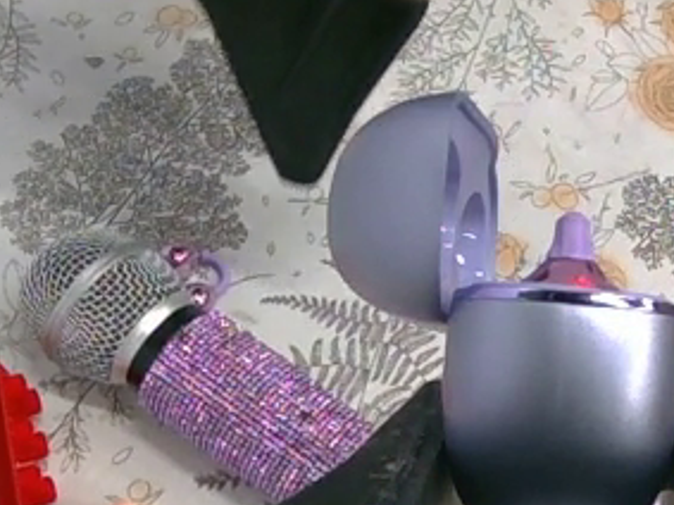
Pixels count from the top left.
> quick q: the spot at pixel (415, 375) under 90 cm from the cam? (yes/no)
yes
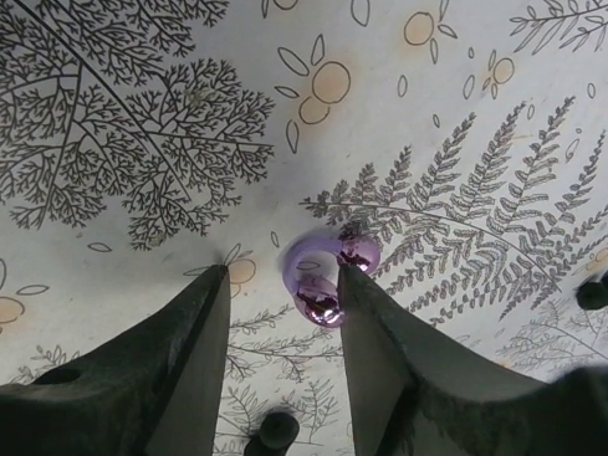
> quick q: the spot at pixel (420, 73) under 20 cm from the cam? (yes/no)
yes
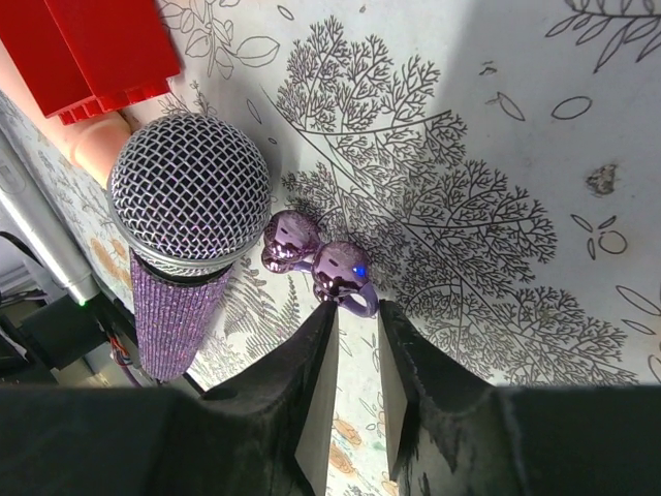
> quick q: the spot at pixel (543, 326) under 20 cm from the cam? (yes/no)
yes
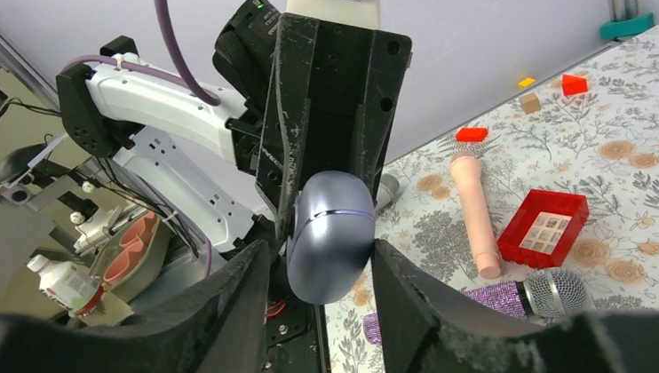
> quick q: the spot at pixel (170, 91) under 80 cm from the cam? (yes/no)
yes
